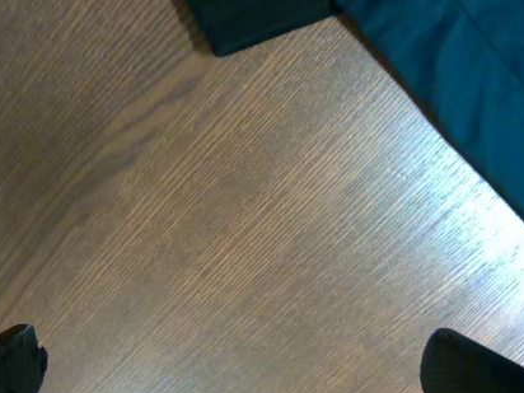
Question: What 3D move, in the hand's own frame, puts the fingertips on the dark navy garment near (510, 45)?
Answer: 14.4 centimetres to the right, then 5.5 centimetres up, then 15.5 centimetres forward

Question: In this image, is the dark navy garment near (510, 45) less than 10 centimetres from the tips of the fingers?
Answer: no

